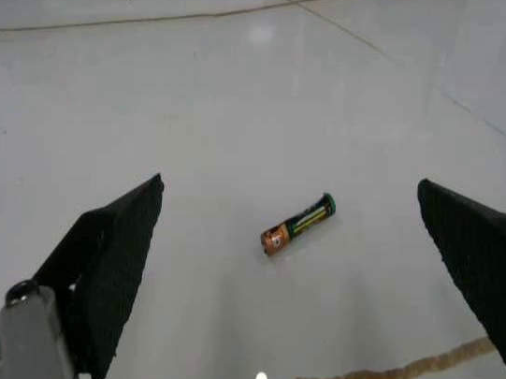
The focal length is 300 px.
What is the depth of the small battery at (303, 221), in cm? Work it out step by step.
True size ≈ 4.1 cm
Endpoints: (263, 247), (334, 202)
Apparent size = √((334 - 263)² + (247 - 202)²) = 84 px
Depth = focal length · true size / apparent size = 300 · 4.1 / 84 = 14.6 cm
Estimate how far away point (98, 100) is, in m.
0.24
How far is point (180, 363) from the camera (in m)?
0.13
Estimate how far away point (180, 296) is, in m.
0.14
